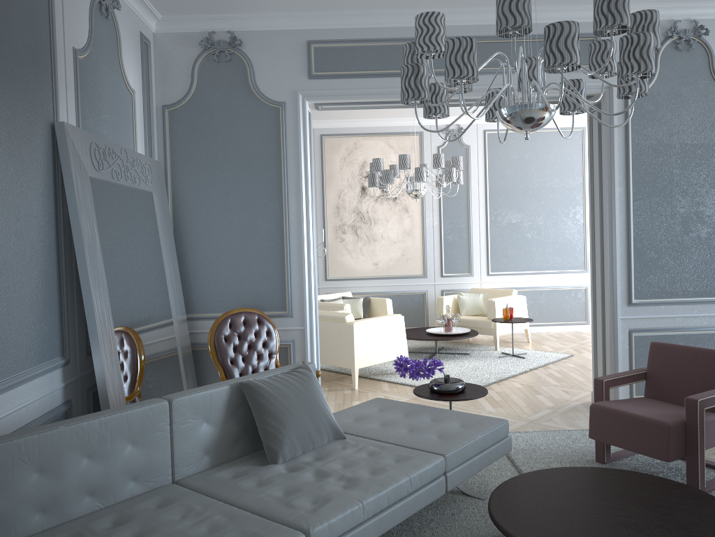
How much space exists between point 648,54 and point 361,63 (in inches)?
91.5

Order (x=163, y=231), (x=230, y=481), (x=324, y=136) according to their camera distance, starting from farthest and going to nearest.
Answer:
(x=324, y=136), (x=163, y=231), (x=230, y=481)

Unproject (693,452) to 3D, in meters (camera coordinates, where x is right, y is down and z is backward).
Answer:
(1.56, 0.90, -2.87)

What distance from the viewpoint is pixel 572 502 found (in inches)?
91.5

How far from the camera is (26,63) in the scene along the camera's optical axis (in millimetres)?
2448

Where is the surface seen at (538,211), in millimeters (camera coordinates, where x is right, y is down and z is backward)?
(2296, -584, -7845)

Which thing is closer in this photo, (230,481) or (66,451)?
(66,451)

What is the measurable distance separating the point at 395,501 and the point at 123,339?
61.5 inches

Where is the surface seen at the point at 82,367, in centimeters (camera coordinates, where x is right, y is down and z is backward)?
(-128, 51, -287)

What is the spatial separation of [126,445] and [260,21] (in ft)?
9.69

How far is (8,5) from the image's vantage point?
2.33 metres

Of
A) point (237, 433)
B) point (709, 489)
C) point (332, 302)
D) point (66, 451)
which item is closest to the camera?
point (66, 451)

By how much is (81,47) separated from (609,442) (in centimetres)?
324

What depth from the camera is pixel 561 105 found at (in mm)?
2782

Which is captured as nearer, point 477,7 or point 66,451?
point 66,451

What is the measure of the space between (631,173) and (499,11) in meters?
2.57

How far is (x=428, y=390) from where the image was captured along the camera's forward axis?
136 inches

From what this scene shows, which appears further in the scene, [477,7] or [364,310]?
[364,310]

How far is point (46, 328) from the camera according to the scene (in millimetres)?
2543

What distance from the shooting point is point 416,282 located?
25.7ft

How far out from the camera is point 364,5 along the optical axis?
3.96 m

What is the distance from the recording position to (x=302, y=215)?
13.6 ft

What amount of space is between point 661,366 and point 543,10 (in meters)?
2.39
